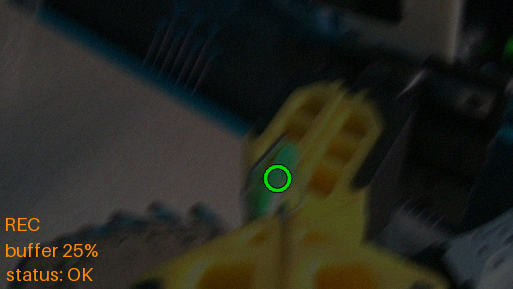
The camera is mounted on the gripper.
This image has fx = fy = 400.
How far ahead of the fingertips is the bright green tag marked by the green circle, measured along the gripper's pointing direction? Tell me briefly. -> Roughly 1.1 in ahead of the tips.
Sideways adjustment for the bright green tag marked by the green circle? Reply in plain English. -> For the bright green tag marked by the green circle: 0.1 in left.
